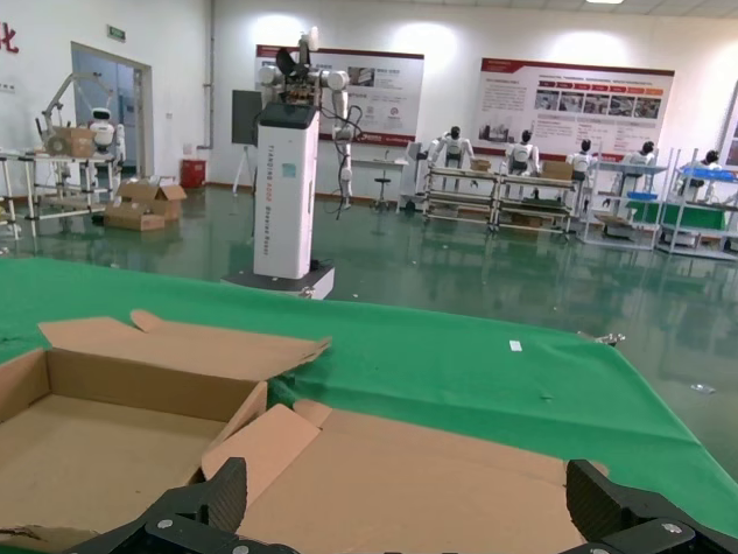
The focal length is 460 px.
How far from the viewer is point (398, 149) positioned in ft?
22.177

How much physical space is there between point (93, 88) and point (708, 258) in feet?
25.469

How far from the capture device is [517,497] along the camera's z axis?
37.6cm

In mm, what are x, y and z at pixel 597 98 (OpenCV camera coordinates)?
(3169, -2474, 6275)

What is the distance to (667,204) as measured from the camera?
5525 mm

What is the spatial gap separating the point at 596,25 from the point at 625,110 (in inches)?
47.37

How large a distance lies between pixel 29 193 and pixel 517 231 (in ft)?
17.931

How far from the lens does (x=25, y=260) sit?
903 mm

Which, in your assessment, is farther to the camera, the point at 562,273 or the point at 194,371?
the point at 562,273

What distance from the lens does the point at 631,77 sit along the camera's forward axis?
6159 mm

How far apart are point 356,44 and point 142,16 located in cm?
281.8

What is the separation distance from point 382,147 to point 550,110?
2.424 metres

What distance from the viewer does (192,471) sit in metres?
0.314

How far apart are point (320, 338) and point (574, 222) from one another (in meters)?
6.383

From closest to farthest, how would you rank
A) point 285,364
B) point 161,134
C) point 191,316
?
point 285,364
point 191,316
point 161,134

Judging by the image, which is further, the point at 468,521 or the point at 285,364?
the point at 285,364

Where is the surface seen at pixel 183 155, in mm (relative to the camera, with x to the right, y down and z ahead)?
(-2773, -1814, 6836)

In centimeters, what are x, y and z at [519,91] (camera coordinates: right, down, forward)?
(211.5, -260.8, 639.3)

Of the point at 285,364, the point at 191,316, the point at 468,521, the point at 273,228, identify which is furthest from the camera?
the point at 273,228

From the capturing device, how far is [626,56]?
20.103 feet

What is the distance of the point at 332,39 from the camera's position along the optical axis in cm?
656.5

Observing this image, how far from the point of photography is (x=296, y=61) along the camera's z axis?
101.96 inches
